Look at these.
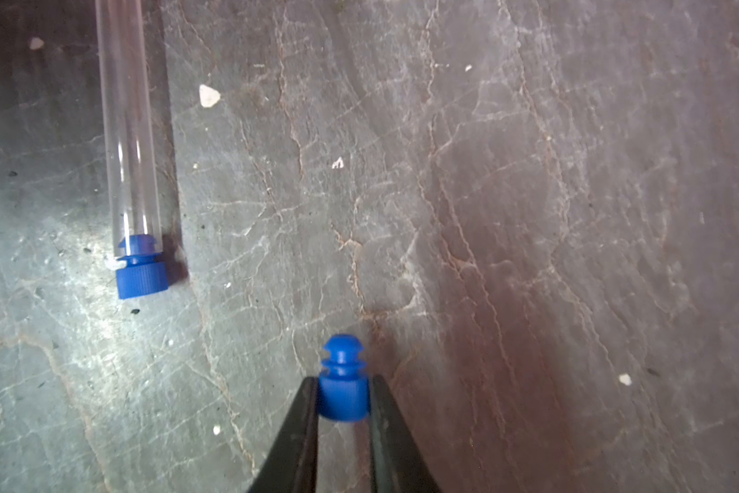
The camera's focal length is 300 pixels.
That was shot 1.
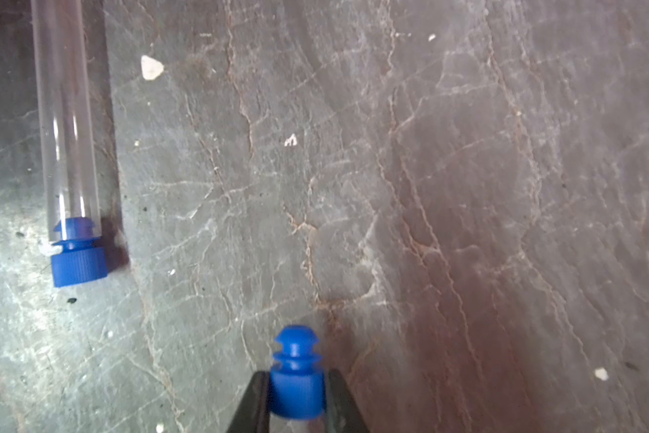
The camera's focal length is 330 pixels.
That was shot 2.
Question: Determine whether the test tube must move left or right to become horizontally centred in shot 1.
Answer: Right

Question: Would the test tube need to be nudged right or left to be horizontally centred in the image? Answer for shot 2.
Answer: Right

